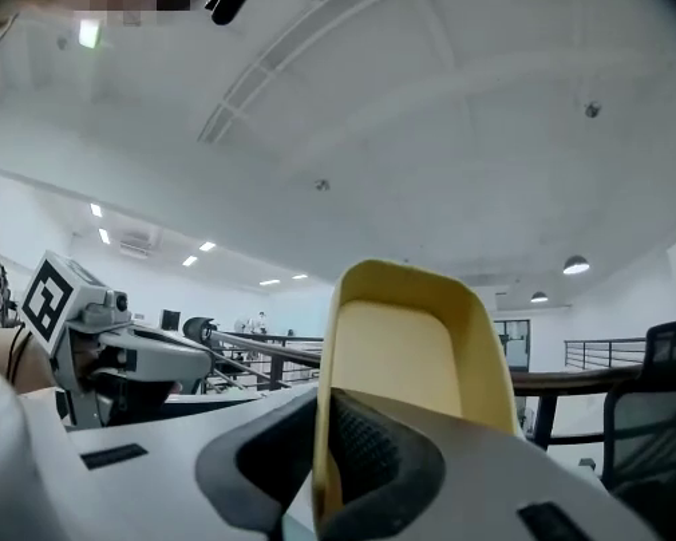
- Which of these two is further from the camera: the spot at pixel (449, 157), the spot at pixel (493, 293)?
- It would be the spot at pixel (493, 293).
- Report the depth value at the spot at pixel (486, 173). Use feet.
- The depth is 8.6 feet.
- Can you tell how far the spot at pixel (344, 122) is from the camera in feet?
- 7.2 feet.
